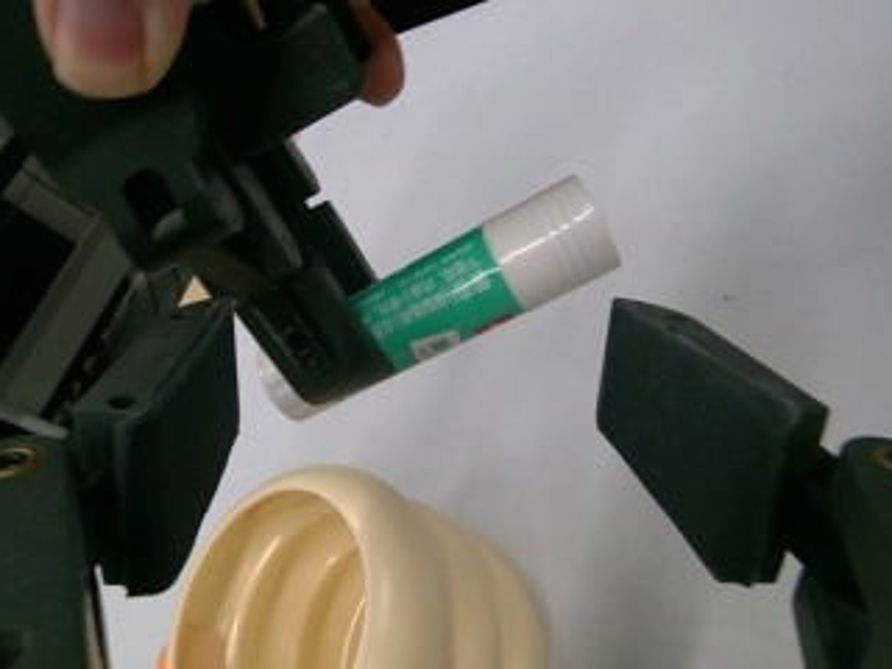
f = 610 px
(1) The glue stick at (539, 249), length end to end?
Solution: 62mm
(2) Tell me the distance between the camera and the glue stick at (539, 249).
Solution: 145mm
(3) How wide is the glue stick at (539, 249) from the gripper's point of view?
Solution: 23mm
